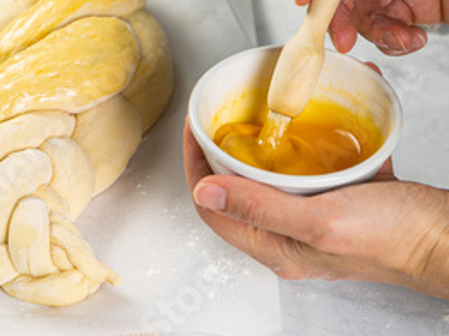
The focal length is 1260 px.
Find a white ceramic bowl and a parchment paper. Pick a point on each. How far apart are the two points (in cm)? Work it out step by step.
White ceramic bowl: pixel (329, 86), depth ≈ 71.2 cm
Parchment paper: pixel (115, 216), depth ≈ 77.1 cm
Difference across the image ≈ 14.2 cm
Depth difference = 77.1 − 71.2 = 5.9 cm
Straight-line distance = √(difference across the image² + depth difference²) = √(14.2² + 5.9²) = 15.4 cm
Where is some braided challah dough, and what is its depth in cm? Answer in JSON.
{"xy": [38, 108], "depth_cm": 75.3}
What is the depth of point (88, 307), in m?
0.72
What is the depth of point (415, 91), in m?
0.86
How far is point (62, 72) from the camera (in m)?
0.76
